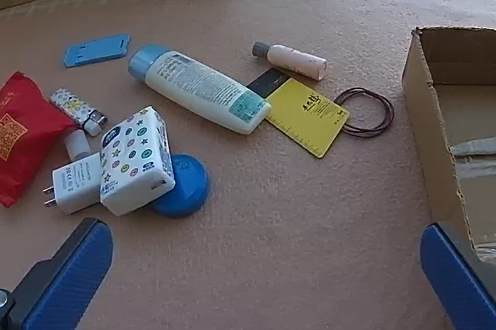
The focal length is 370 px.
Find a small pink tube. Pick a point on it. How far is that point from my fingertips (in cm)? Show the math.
Where the fingertips would meet: pixel (267, 217), depth ≈ 12.9 cm
Small pink tube: pixel (292, 59), depth ≈ 33.2 cm
Forward = object depth − fingertip depth = 33.2 − 12.9 = 20.3 cm
Right of the fingertips ≈ 2.4 cm
Down from the fingertips ≈ -8.8 cm
Total distance = √(forward² + right² + down²) = √(20.3² + 2.4² + (-8.8)²) = 22.3 cm
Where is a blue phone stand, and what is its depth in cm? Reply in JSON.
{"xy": [97, 50], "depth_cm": 38.8}
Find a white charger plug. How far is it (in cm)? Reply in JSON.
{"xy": [77, 179], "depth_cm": 26.2}
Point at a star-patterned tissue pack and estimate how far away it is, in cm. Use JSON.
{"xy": [137, 158], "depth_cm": 24.7}
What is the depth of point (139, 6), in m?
0.442
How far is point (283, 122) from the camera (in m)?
0.307
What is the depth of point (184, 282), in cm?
23.1
